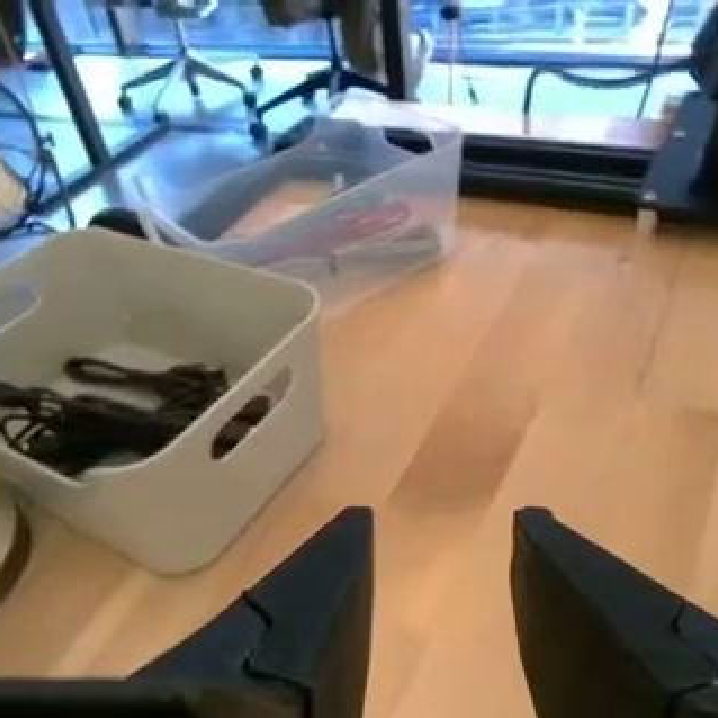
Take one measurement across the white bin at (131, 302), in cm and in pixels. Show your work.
Actual size ≈ 15.0 cm
Opposite edges: (34, 495), (189, 255)
Size in the image = √((189 − 34)² + (495 − 255)²) = 286 px
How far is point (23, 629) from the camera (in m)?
0.324
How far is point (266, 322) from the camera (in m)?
0.383
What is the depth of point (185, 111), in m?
3.243
